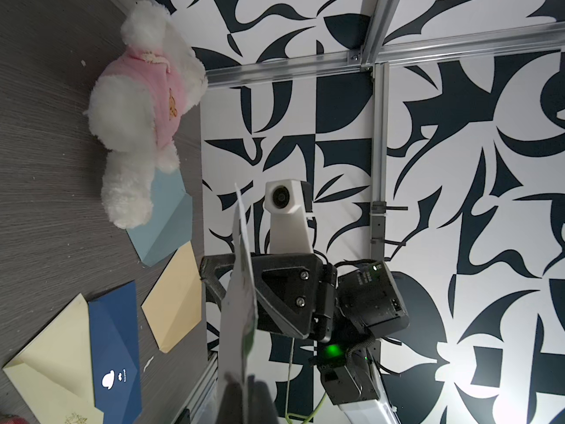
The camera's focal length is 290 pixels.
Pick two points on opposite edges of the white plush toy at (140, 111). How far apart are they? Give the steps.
Real span ~ 26.0 cm
Edges: (106, 211), (171, 25)
Span in the image = sqrt((171 - 106)**2 + (211 - 25)**2) = 197 px
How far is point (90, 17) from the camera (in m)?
0.391
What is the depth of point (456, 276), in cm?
70.2
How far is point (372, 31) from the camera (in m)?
0.551
